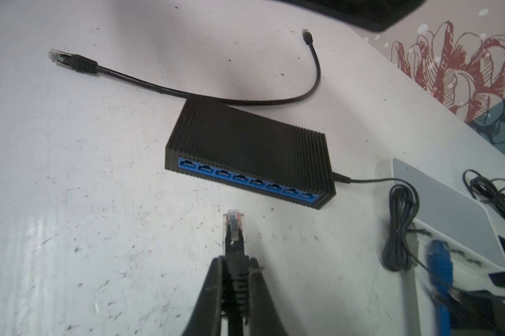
(1) Would the switch need a longer hook than the plug to pull it in to the camera?
a) no
b) yes
Solution: b)
(2) Is it correct to say that the plug sits farther from the camera than the switch?
a) yes
b) no
Solution: b)
